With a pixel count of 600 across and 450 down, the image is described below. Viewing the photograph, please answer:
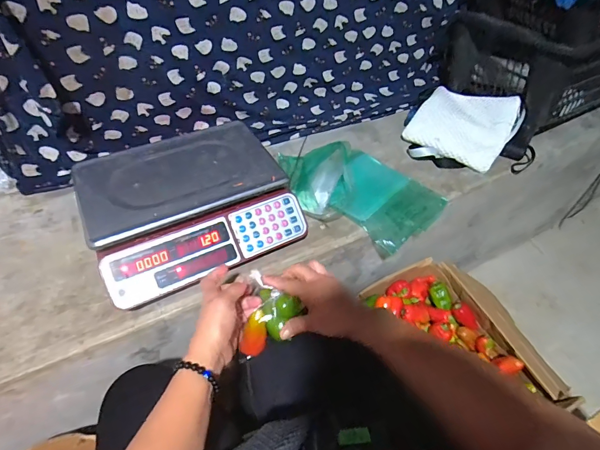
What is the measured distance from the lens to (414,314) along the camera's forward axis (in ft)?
2.623

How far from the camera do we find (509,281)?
1.241m

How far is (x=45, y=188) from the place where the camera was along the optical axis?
0.774 meters

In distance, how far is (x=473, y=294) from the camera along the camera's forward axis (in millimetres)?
799

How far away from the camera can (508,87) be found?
2.995 ft

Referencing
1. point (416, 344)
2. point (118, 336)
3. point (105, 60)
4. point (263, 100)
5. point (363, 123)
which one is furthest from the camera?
point (363, 123)

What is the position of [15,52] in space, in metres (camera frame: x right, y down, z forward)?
(-0.421, -0.256, 0.539)

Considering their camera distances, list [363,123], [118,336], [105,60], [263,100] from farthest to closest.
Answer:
[363,123] > [263,100] > [105,60] > [118,336]

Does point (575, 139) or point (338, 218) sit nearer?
point (338, 218)

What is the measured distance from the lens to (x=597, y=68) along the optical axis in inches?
39.53

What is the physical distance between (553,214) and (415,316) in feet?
2.726

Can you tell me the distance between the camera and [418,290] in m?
0.870

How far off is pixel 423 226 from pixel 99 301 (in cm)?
63.0

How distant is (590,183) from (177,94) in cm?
140.1

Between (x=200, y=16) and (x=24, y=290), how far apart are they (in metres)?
0.586

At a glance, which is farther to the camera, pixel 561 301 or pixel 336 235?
pixel 561 301

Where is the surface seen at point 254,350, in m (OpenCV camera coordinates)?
(-0.062, 0.172, 0.498)

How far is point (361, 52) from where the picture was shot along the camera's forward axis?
94.9 cm

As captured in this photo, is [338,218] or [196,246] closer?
[196,246]

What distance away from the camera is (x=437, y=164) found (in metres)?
0.884

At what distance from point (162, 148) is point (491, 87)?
0.847 meters

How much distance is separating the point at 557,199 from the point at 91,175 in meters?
1.370

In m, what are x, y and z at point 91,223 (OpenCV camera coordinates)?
(-0.339, -0.002, 0.591)
